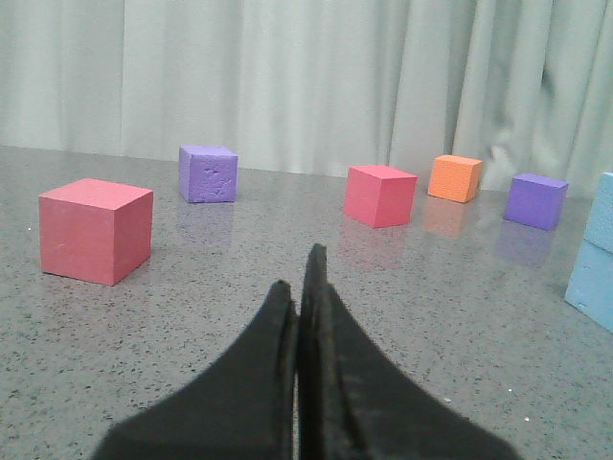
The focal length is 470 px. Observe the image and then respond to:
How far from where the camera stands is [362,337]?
90 mm

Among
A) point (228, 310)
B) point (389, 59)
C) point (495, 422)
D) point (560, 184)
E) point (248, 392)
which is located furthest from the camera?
point (389, 59)

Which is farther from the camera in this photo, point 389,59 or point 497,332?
point 389,59

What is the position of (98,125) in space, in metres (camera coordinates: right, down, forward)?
(-0.328, -0.132, 0.743)

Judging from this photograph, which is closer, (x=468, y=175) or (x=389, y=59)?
(x=468, y=175)

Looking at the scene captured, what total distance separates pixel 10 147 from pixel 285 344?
0.80m

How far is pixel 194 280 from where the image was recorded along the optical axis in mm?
375

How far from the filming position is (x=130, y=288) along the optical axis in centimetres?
35.0

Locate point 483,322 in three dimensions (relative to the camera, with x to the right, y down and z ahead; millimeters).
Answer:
(135, 87, 364)

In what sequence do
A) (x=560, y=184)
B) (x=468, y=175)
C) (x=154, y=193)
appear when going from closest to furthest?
(x=154, y=193), (x=560, y=184), (x=468, y=175)

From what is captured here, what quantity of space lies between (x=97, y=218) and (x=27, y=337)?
0.299 feet

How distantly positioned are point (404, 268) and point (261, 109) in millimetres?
418

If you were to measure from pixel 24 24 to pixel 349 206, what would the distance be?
21.68 inches

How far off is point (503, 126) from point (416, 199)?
23.6 cm

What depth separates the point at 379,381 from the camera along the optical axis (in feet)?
0.24

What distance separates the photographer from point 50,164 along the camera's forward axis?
664 millimetres

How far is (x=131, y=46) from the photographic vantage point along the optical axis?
71.5cm

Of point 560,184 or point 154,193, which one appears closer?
point 154,193

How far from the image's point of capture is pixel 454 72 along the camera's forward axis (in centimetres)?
77.6

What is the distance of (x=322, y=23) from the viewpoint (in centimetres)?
73.2

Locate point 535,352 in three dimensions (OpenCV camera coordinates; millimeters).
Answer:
(160, 100, 331)

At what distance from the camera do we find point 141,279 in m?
0.37

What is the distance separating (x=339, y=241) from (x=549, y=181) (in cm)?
32.9
